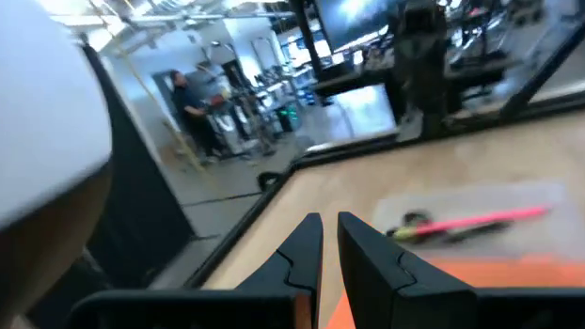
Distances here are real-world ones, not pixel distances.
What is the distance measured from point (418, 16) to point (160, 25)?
4.512m

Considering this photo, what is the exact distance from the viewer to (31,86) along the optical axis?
0.392 ft

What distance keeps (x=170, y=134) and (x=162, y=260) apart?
2.375 m

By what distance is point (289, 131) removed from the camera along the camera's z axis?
14.732ft

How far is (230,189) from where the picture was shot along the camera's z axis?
349.4cm

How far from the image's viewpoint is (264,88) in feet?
14.478

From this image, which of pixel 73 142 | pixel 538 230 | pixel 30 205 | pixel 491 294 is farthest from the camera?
pixel 538 230

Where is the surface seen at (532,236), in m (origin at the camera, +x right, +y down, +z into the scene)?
(0.268, 0.080, 0.329)

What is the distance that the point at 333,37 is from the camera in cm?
113.3

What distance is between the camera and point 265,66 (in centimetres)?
460.5

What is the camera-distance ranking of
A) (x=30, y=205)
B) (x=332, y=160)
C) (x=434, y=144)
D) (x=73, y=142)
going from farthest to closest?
(x=332, y=160) → (x=434, y=144) → (x=73, y=142) → (x=30, y=205)

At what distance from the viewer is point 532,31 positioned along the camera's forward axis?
37.79 inches

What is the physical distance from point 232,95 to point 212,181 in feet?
4.112

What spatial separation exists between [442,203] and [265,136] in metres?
4.038

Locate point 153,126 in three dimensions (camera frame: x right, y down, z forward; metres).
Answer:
(-1.907, -0.524, 4.221)

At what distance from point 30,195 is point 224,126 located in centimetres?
437.2

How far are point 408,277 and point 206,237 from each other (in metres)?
2.690

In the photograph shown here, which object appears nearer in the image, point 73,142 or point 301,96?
point 73,142

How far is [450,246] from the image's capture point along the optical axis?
359 mm

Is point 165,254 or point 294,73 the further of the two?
point 294,73

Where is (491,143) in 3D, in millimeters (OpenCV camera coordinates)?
(376, -40, 564)

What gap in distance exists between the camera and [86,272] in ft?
6.184
